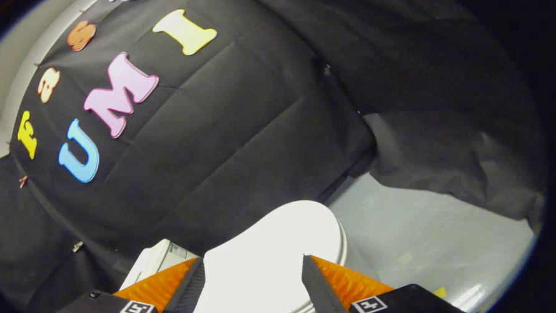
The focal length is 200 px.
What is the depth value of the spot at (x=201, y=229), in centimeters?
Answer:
About 86.3 centimeters
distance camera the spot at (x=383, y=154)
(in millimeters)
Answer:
About 868 millimeters
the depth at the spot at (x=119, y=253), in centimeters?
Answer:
About 85.1 centimeters
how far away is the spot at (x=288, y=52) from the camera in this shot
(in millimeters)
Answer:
About 703 millimeters
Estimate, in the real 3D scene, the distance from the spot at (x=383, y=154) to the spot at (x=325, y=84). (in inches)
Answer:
About 17.4 inches
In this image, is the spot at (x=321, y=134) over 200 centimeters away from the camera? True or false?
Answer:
False
